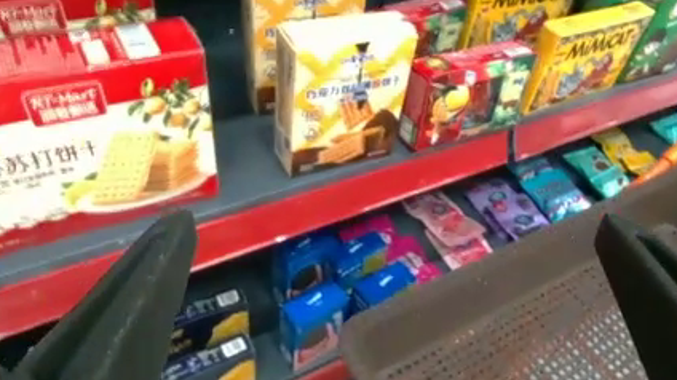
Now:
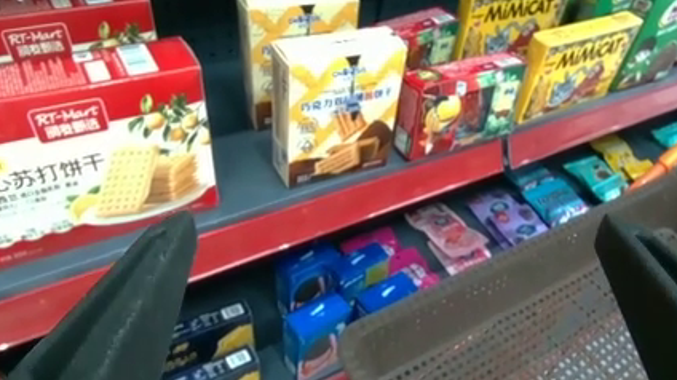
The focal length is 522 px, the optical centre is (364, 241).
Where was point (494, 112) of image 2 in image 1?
[501, 103]
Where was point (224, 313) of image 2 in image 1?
[219, 300]
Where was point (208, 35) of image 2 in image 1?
[208, 14]
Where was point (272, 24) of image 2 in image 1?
[276, 6]
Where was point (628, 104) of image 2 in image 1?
[634, 97]
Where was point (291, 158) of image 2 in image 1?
[294, 147]
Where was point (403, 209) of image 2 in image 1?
[403, 199]
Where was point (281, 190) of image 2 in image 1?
[283, 179]
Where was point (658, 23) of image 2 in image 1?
[669, 14]
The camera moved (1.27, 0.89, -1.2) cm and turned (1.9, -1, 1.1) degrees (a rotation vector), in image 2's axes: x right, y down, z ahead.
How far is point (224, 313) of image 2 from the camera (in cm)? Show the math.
Match in image 1: (219, 300)
Lens distortion: small
Corrected for the turn = (219, 300) rotated by (-1.9, 1, -1.1) degrees = (229, 320)
Shift in y = 320 - 313 = 7 px, too small to triangulate
Depth ≈ 86.5 cm
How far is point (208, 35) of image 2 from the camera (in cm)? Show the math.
Match in image 1: (208, 14)
Lens distortion: small
Corrected for the turn = (208, 14) rotated by (-1.9, 1, -1.1) degrees = (216, 38)
Shift in x = 216 - 208 = 8 px, too small to triangulate
Depth ≈ 67.5 cm
